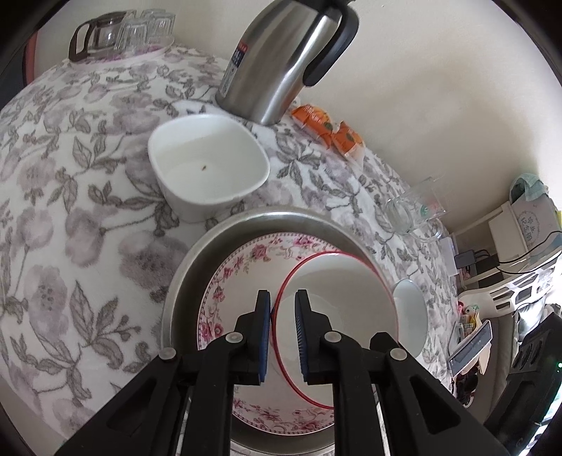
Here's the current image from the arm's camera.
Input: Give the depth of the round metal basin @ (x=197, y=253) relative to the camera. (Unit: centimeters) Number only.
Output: 14.8
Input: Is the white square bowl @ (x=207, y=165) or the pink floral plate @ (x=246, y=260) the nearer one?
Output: pink floral plate
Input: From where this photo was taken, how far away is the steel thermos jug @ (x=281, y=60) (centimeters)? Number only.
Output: 21.2
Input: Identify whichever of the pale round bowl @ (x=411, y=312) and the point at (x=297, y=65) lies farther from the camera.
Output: pale round bowl @ (x=411, y=312)
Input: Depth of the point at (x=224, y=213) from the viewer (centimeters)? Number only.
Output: 22.8
